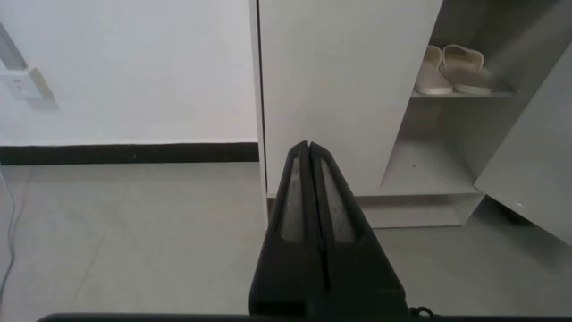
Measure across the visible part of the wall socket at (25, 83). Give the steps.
Actual size: about 6.6 cm
Opposite edges: (24, 69), (27, 99)
Apparent size = sqrt((27 - 24)^2 + (99 - 69)^2) = 30 px
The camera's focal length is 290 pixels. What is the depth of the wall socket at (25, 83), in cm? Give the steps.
Distance = focal length * actual size / apparent size = 290 * 6.6 / 30 = 63.8 cm
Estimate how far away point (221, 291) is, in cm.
56.6
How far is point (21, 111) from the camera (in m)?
0.685
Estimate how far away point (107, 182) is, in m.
0.747
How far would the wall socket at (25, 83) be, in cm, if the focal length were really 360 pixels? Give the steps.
Distance = focal length * actual size / apparent size = 360 * 6.6 / 30 = 79.2 cm
